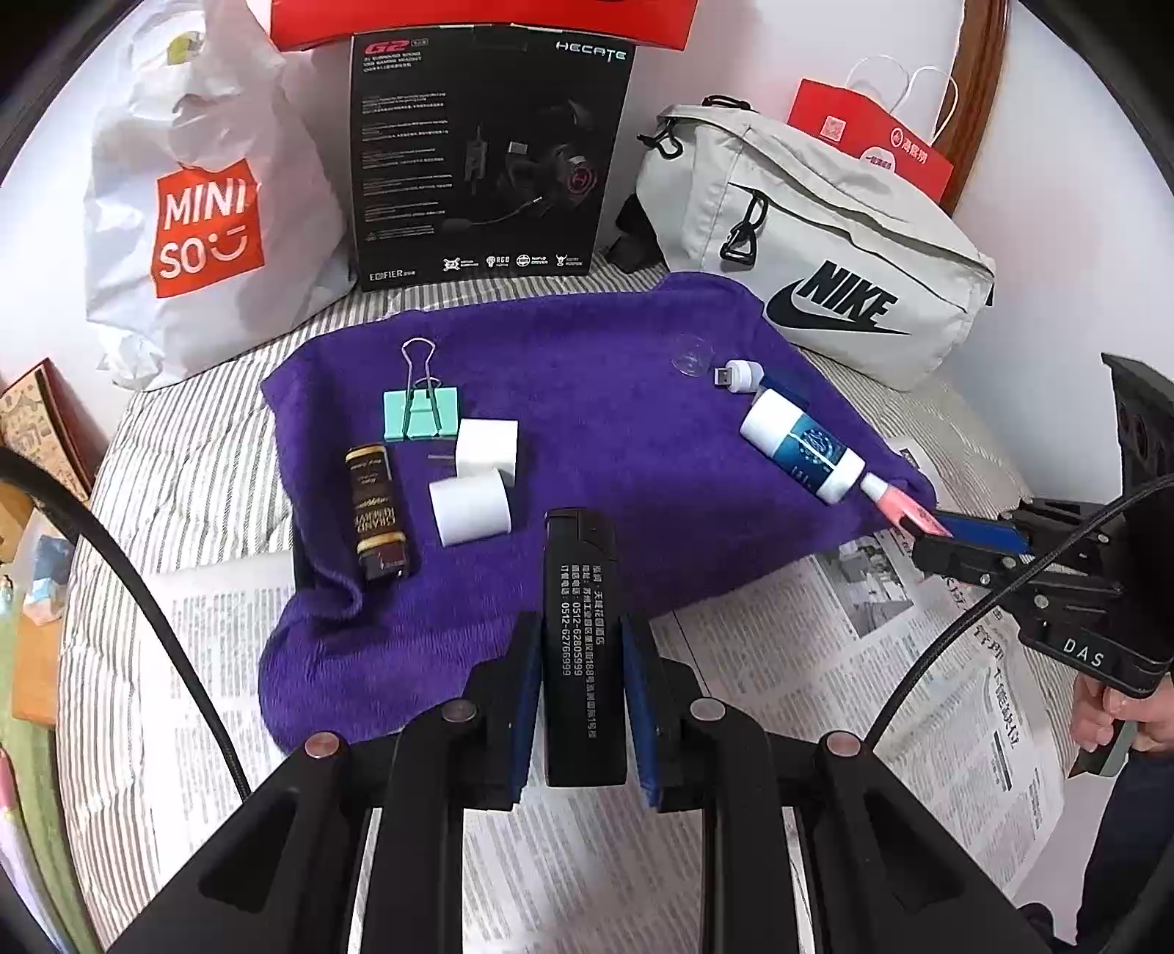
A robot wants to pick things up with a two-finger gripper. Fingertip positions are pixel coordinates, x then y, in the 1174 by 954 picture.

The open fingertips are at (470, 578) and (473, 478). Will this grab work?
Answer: No

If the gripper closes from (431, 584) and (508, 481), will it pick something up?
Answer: No

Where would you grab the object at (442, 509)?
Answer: [[412, 533], [530, 516]]

